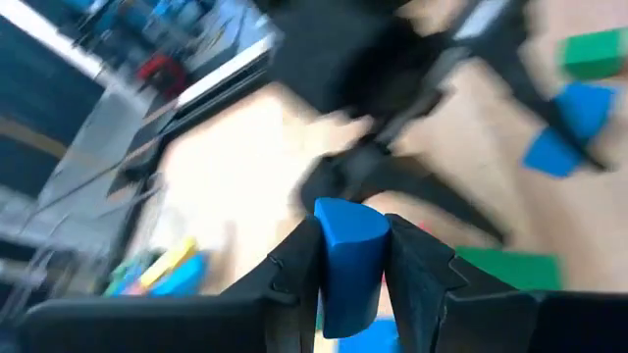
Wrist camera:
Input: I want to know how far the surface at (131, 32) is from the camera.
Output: 3.63 m.
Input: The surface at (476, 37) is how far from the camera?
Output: 0.14 m.
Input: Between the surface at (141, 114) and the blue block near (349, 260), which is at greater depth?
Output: The surface at (141, 114).
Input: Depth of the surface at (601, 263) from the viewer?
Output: 0.19 m.
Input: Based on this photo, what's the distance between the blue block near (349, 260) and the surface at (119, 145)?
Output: 4.38 m.
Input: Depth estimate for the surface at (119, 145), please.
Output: 3.75 m.
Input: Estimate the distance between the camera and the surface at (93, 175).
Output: 3.64 m.
